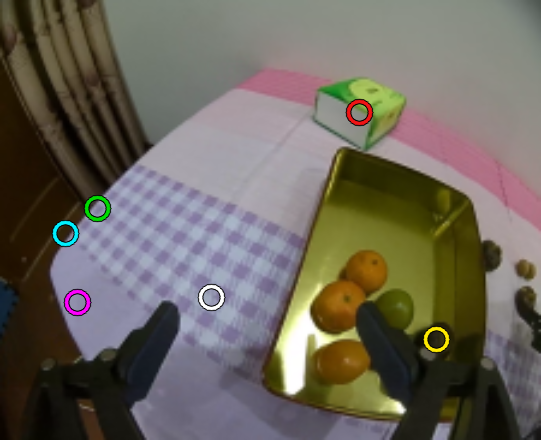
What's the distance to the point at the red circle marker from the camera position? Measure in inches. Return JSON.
{"estimate_in": 11.1}

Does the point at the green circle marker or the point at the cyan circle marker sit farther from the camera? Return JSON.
{"estimate": "point at the cyan circle marker"}

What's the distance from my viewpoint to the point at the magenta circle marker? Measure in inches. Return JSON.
{"estimate_in": 7.4}

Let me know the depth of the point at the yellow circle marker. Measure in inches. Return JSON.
{"estimate_in": 5.9}

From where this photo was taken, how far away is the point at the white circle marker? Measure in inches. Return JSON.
{"estimate_in": 7.8}

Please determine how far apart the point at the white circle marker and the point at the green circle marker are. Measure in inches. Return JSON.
{"estimate_in": 8.1}

